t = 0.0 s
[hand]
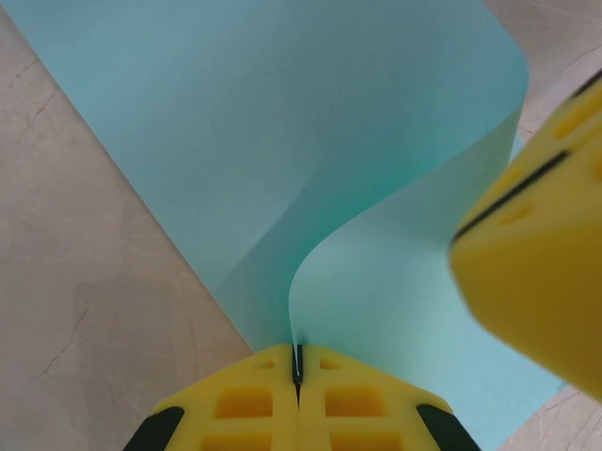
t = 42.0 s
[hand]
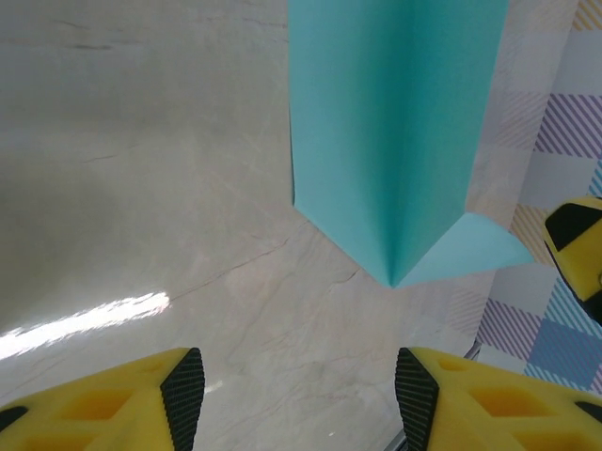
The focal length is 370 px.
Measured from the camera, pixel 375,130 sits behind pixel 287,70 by 58 mm.
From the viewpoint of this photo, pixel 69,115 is 90 mm away.
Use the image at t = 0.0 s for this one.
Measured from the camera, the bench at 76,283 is 79 mm away.
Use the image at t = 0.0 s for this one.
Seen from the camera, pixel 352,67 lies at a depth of 89 mm.
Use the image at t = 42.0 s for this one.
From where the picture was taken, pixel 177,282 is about 129 mm away.
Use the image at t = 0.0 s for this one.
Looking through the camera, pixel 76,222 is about 78 mm away.
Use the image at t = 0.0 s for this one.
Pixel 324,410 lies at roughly 61 mm from the camera.
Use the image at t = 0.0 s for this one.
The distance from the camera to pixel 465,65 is 97 mm.
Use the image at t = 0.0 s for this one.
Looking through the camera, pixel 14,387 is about 78 mm away.
